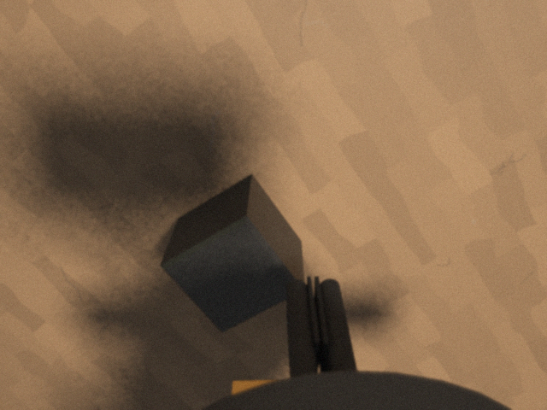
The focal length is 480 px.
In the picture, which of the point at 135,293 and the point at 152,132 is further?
the point at 135,293

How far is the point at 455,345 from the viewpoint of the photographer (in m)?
0.20

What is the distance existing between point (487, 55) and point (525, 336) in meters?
0.12

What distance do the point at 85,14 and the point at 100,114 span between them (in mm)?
30

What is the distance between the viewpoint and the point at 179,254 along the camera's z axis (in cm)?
14.1

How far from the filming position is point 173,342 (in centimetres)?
19.8

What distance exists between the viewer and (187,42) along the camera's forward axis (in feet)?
0.47

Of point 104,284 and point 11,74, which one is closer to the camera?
point 11,74

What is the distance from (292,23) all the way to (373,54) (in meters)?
0.03

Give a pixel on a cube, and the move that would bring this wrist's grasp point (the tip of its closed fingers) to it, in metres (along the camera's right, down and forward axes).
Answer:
(234, 254), offset (-0.021, -0.009, 0.016)

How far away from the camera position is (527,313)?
0.620 ft

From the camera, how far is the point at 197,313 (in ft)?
0.63

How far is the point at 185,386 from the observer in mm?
210

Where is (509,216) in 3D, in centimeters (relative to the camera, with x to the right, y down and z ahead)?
(8.3, 0.4, 16.9)

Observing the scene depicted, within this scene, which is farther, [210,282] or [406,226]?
[406,226]

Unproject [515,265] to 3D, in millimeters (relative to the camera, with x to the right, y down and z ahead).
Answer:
(90, 22, 178)

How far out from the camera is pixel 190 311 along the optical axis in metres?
0.19

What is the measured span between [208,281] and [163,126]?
5.2cm
